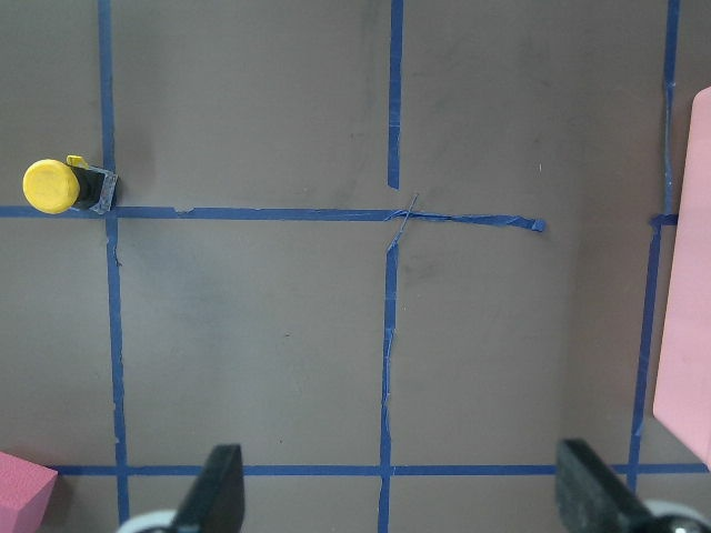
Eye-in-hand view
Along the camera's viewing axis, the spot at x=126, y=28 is 0.423 metres out.
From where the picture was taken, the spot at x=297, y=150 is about 0.440 metres away.
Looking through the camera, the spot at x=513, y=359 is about 0.470 metres away.
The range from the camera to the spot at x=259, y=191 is 0.443 metres.
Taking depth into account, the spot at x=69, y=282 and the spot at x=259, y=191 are 0.185 metres apart.
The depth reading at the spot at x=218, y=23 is 0.424 metres.
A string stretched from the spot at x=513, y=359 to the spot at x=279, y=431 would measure 0.224 metres.
